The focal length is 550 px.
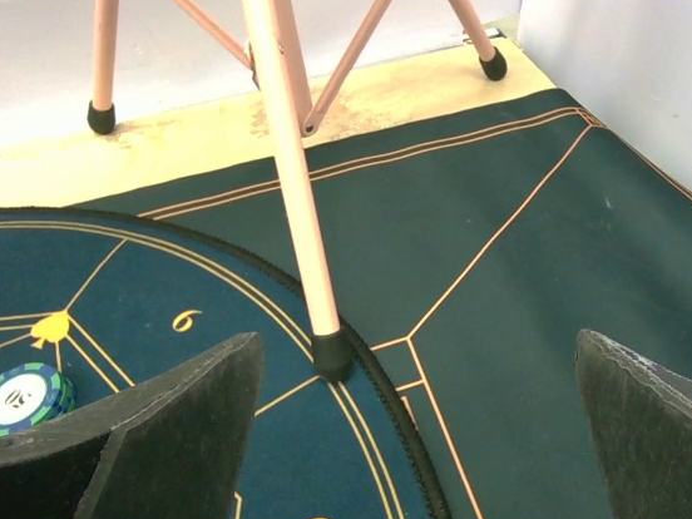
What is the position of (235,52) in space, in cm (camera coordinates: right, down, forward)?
(-7.2, -13.7, 37.7)

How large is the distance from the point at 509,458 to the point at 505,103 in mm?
298

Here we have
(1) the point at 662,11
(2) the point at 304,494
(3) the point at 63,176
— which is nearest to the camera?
(2) the point at 304,494

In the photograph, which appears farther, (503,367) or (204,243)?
(204,243)

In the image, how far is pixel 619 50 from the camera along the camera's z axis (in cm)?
39.1

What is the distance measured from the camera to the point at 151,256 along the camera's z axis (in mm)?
358

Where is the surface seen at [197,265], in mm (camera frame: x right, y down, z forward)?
(-89, 4, 348)

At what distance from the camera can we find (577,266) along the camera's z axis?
0.310 m

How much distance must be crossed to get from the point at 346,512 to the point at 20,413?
0.543 ft

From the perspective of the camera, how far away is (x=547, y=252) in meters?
0.322

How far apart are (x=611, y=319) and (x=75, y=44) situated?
17.32 inches

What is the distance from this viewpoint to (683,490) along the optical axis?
8.0cm

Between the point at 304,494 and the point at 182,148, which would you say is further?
the point at 182,148

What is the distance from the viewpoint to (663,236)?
0.315 m

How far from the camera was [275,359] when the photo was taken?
0.965 ft

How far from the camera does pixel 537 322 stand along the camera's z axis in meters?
0.287

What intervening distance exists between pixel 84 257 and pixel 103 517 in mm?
316

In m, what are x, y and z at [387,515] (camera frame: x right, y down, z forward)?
(0.018, 0.111, 0.232)

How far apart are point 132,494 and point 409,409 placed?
194 millimetres

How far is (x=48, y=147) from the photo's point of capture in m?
0.471

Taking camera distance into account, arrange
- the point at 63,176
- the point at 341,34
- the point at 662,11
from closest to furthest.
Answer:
the point at 662,11 < the point at 63,176 < the point at 341,34

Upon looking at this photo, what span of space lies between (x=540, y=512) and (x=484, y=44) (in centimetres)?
35.1

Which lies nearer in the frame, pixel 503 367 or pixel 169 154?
pixel 503 367
